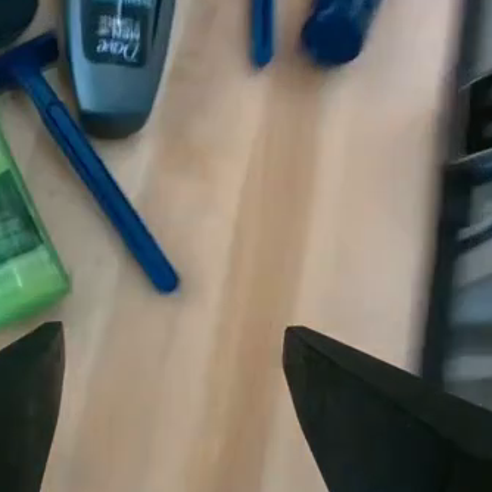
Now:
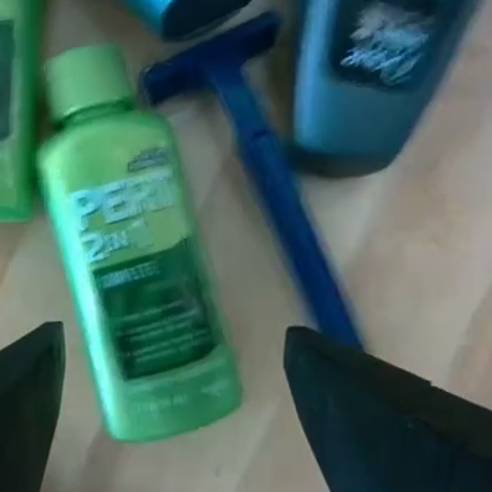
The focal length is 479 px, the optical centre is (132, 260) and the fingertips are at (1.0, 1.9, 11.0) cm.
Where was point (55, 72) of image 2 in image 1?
out of view
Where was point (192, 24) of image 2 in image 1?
out of view
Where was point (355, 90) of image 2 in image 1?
[109, 67]
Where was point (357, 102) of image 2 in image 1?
[112, 75]
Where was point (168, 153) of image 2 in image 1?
out of view
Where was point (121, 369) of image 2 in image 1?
out of view
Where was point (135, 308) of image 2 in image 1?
out of view
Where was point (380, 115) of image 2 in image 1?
[130, 83]
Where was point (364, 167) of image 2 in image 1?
[131, 124]
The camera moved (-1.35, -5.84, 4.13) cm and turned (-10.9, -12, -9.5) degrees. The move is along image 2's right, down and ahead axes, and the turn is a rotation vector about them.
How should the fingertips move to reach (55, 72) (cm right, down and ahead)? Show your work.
In image 1: out of view, so can't triangulate
Depth by eye ≈ 11.4 cm
Right of the camera = (x - centre x) * depth / focal length = (55 - 132) * 11.4 / 479 = -1.8 cm
Down from the camera = (y - centre y) * depth / focal length = (72 - 260) * 11.4 / 479 = -4.5 cm
From the fingertips = (right, down, depth) - fingertips = (-1.8, -4.5, 11.4) - (1.0, 1.9, 11.0) = (-2.8, -6.4, 0.4) cm
Is that point where the fingertips would close? no
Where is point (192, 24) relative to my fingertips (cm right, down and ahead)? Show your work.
In image 1: out of view, so can't triangulate
Depth by eye ≈ 11.4 cm
Right of the camera = (x - centre x) * depth / focal length = (192 - 132) * 11.4 / 479 = 1.4 cm
Down from the camera = (y - centre y) * depth / focal length = (24 - 260) * 11.4 / 479 = -5.6 cm
From the fingertips = (right, down, depth) - fingertips = (1.4, -5.6, 11.4) - (1.0, 1.9, 11.0) = (0.4, -7.5, 0.4) cm
Is that point where the fingertips would close? no
